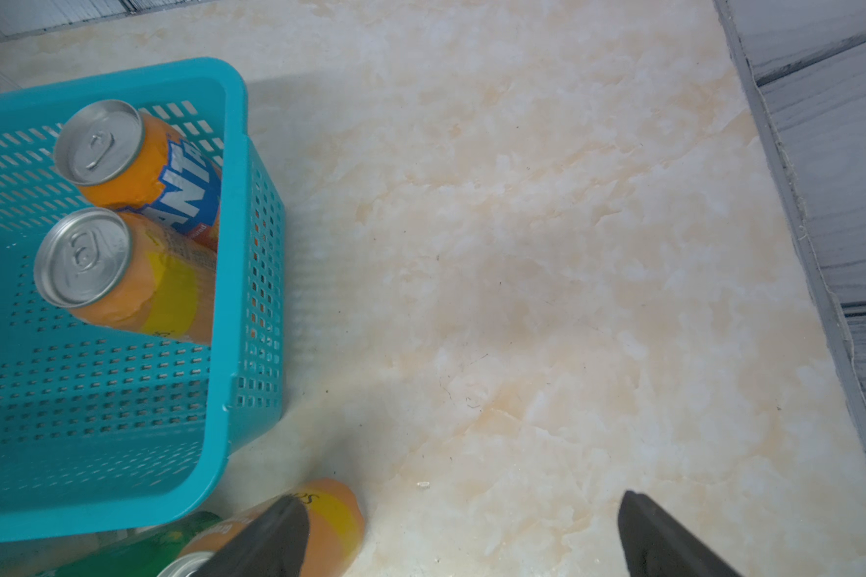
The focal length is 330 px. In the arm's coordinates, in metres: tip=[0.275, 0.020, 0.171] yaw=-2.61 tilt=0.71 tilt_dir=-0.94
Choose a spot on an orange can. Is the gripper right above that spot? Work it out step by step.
Orange can: pixel (115, 268)
Going straight down, the gripper lands at: (483, 437)
Gap right in the picture: about -0.195 m
Gap up in the picture: about 0.089 m
Picture right, in the arm's axes = (cos(yaw), sin(yaw)) = (cos(-2.61), sin(-2.61)) = (-0.862, -0.507)
Picture up, in the arm's axes = (-sin(yaw), cos(yaw)) = (0.507, -0.862)
Move = gap right * picture right + gap up * picture up = -0.195 * (-0.862, -0.507) + 0.089 * (0.507, -0.862) = (0.213, 0.022) m
Target = tip + move = (0.275, 0.020) + (0.213, 0.022) = (0.488, 0.042) m
Distance to move = sqrt(0.213^2 + 0.022^2) = 0.214 m
Lined up (within 0.02 m)? 0.214 >= 0.02, so no
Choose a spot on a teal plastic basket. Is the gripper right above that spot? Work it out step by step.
Teal plastic basket: pixel (122, 425)
Going straight down, the gripper lands at: (483, 437)
Gap right in the picture: about -0.303 m
Gap up in the picture: about 0.004 m
Picture right, in the arm's axes = (cos(yaw), sin(yaw)) = (cos(-2.61), sin(-2.61)) = (-0.862, -0.507)
Picture up, in the arm's axes = (-sin(yaw), cos(yaw)) = (0.507, -0.862)
Move = gap right * picture right + gap up * picture up = -0.303 * (-0.862, -0.507) + 0.004 * (0.507, -0.862) = (0.263, 0.150) m
Target = tip + move = (0.275, 0.020) + (0.263, 0.150) = (0.538, 0.170) m
Distance to move = sqrt(0.263^2 + 0.150^2) = 0.303 m
Lined up (within 0.02 m)? 0.303 >= 0.02, so no
